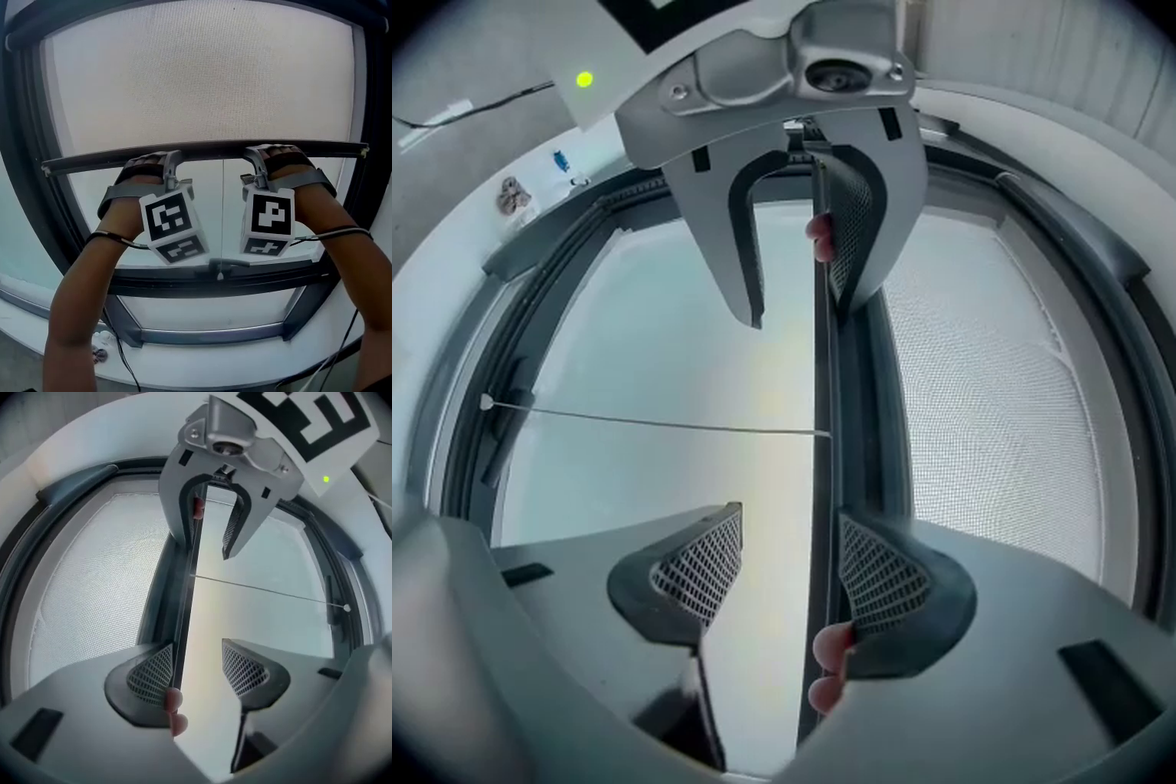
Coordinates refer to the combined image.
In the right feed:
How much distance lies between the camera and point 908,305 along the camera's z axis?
0.228 metres

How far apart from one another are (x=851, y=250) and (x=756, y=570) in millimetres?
217

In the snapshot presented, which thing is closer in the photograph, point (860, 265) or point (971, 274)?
point (860, 265)

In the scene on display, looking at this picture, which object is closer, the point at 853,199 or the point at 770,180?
the point at 853,199

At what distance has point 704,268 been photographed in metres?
0.282

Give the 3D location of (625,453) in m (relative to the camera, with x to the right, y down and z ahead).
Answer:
(-0.149, 0.058, 0.190)

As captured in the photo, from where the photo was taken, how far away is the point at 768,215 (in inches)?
12.93

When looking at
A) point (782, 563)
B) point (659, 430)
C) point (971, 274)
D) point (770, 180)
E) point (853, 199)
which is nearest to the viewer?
point (853, 199)

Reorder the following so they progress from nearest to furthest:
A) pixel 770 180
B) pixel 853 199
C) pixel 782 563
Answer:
pixel 853 199 → pixel 782 563 → pixel 770 180

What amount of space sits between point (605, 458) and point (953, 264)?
0.477m

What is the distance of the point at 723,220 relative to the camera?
0.087 m

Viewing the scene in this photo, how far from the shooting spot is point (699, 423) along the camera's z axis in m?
0.195

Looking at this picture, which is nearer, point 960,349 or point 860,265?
point 860,265

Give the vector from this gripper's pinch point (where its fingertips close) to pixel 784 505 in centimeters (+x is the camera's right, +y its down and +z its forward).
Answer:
(0.5, 3.2, 5.7)

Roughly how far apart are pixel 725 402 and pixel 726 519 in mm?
119

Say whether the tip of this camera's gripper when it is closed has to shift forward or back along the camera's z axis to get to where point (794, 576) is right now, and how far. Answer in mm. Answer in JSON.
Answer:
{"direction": "forward", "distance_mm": 35}

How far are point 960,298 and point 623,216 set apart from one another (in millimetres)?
595

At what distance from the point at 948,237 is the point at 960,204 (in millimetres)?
92

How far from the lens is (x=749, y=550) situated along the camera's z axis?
0.498 ft

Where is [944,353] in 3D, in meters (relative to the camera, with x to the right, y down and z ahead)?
(0.159, -0.039, 0.201)

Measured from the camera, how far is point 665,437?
193 millimetres

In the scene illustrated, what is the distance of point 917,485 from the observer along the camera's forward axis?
0.522 ft

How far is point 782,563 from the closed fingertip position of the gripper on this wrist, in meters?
0.082

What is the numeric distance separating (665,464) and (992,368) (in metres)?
0.330

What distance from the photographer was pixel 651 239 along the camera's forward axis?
1.130ft

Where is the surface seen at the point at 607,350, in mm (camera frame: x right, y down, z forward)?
(-216, -50, 242)

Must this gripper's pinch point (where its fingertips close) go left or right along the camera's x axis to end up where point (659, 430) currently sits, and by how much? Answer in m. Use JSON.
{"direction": "left", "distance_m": 0.109}
